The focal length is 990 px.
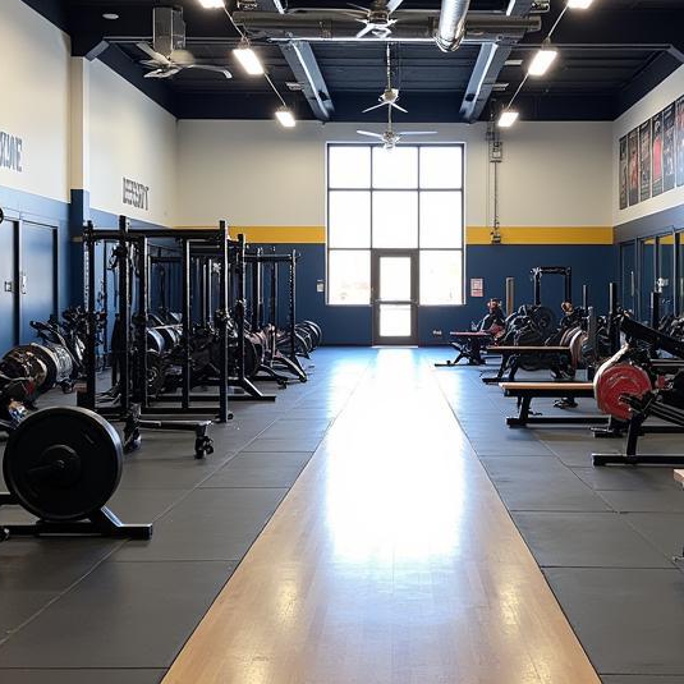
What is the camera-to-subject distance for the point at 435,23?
11.0 m

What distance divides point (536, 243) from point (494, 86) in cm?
405

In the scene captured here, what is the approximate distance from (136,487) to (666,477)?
10.7 feet

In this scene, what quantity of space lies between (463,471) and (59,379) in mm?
5203

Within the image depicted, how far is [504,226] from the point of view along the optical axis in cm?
1917

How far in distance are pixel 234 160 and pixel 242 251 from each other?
827 cm

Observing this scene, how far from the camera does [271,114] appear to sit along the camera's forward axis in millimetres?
19033

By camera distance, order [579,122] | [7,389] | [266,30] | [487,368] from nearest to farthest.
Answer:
[7,389], [266,30], [487,368], [579,122]

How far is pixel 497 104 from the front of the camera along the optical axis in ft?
59.1

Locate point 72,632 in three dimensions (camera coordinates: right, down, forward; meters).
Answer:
(-0.91, 0.98, 3.49)

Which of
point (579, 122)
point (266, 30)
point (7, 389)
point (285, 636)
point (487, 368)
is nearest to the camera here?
point (285, 636)

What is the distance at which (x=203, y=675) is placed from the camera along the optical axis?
121 inches

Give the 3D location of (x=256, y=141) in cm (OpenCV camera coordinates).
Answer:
(-165, -390, 1923)

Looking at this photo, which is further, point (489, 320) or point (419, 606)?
point (489, 320)

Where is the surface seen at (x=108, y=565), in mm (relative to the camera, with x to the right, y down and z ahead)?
(-986, 944, 4326)

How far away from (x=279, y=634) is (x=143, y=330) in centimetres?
435

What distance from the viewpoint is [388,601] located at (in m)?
3.74

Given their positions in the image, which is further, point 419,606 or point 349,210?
point 349,210

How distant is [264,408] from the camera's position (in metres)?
10.1

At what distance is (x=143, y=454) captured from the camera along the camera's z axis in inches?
282

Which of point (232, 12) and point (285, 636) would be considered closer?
point (285, 636)

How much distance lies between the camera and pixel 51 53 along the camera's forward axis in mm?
12548

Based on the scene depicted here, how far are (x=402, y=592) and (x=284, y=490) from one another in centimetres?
209
